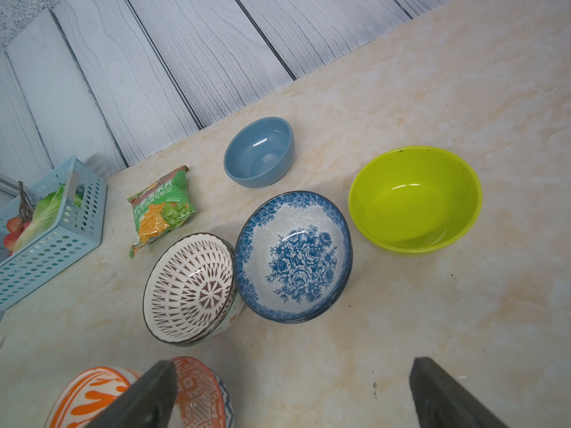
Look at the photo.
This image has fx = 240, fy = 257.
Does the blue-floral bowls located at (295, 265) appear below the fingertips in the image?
No.
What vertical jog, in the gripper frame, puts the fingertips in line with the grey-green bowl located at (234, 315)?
4.0 in down.
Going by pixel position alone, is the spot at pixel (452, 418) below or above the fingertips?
Below.
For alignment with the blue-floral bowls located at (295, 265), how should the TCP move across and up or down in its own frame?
0.2 in to the right and 2.6 in down.
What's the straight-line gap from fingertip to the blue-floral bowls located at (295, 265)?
6.5 in.
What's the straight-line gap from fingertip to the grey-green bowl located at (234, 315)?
6.5 in.
